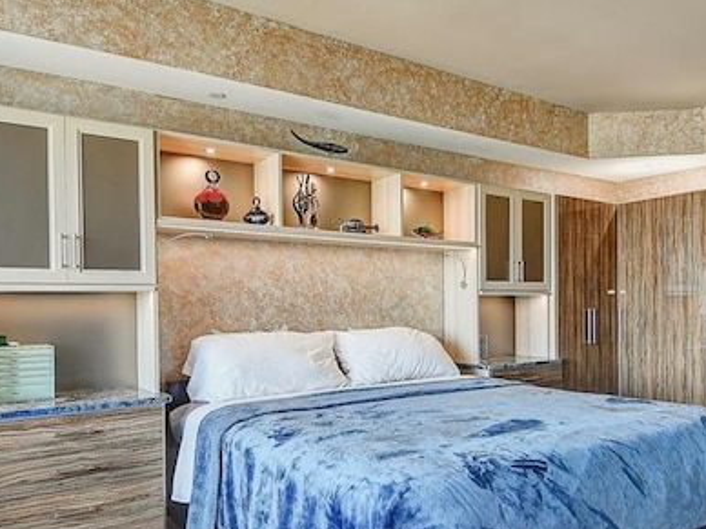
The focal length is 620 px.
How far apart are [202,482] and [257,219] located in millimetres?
1449

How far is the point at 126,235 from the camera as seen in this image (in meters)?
3.10

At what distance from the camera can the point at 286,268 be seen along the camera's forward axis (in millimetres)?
3945

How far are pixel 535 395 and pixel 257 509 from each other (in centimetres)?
153

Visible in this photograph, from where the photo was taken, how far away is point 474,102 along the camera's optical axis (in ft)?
13.6

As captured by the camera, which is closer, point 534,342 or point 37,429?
point 37,429

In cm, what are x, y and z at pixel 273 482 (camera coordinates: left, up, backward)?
(28, -79, -224)

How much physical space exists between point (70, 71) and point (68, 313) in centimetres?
117

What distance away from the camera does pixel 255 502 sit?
92.6 inches

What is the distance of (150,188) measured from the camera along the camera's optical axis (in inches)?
124

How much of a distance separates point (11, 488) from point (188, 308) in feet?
4.11

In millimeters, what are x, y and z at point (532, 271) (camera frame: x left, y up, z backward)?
(-1360, -56, -4581)

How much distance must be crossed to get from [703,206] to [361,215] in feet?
8.37

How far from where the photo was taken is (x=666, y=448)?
86.8 inches

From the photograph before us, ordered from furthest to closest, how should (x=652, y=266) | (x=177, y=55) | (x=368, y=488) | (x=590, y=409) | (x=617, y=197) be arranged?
(x=617, y=197), (x=652, y=266), (x=177, y=55), (x=590, y=409), (x=368, y=488)

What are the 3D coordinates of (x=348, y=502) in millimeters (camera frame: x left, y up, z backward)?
(10, -715, -1837)

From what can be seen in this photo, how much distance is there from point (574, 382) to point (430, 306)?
1.32 meters

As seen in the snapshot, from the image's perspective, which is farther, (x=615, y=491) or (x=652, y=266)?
(x=652, y=266)

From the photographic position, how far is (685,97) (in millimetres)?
4320

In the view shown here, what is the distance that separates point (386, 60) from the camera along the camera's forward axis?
380cm

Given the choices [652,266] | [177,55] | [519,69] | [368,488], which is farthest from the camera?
[652,266]

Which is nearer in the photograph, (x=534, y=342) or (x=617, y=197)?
(x=534, y=342)

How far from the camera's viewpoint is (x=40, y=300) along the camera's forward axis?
10.6ft
